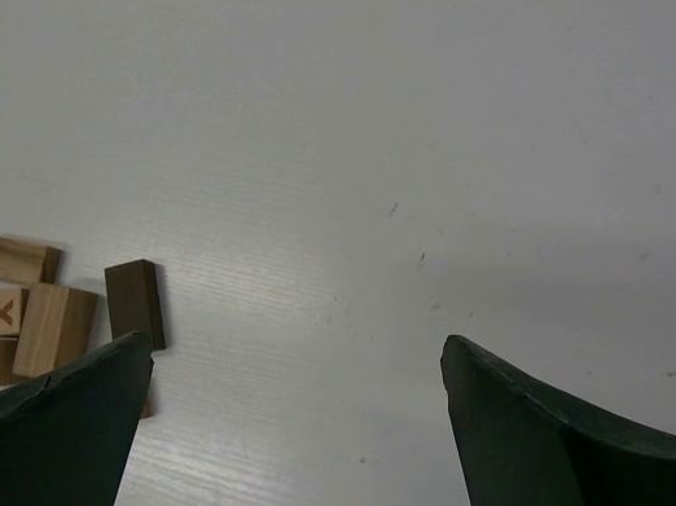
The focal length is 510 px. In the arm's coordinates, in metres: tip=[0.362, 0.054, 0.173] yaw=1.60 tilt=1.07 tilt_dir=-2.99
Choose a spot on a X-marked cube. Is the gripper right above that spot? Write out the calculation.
X-marked cube: at (1, 313)
Going straight down, the gripper lands at: (365, 361)
Gap right in the picture ≈ -0.230 m
Gap up in the picture ≈ 0.031 m
Picture right, in the arm's axes = (cos(yaw), sin(yaw)) = (cos(1.60), sin(1.60)) = (-0.029, 1.000)
Picture up, in the arm's axes = (-sin(yaw), cos(yaw)) = (-1.000, -0.029)
Move = gap right × picture right + gap up × picture up = -0.230 × (-0.029, 1.000) + 0.031 × (-1.000, -0.029) = (-0.024, -0.231) m
Target = tip + move = (0.362, 0.054) + (-0.024, -0.231) = (0.338, -0.177) m
Length of the move = √((-0.024)² + (-0.231)²) = 0.232 m
Lined up (within 0.02 m)? 0.232 ≥ 0.02, so no
